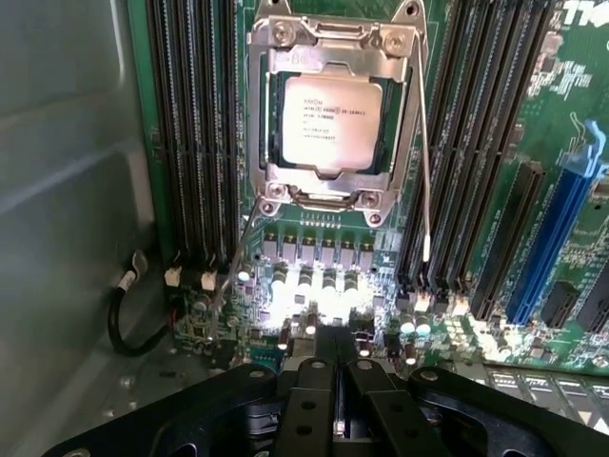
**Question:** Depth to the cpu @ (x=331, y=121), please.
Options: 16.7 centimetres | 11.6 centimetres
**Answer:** 16.7 centimetres

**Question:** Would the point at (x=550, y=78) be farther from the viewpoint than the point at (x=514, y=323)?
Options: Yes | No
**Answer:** No

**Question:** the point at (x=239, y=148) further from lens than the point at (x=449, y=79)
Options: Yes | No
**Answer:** Yes

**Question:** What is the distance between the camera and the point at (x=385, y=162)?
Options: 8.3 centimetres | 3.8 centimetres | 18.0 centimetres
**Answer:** 18.0 centimetres

